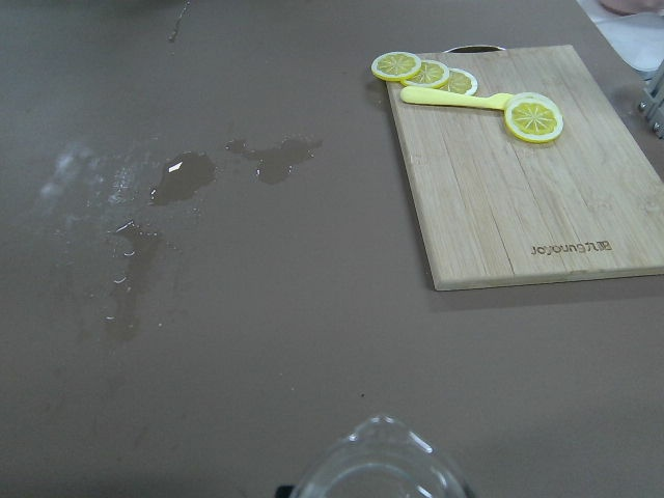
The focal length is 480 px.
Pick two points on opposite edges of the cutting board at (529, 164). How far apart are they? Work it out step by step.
True size ≈ 24.0 cm
Endpoints: (407, 174), (644, 156)
Size in the image = √((644 - 407)² + (174 - 156)²) = 238 px
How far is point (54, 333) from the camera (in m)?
0.39
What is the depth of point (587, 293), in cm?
40.5
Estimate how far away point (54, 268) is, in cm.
42.5
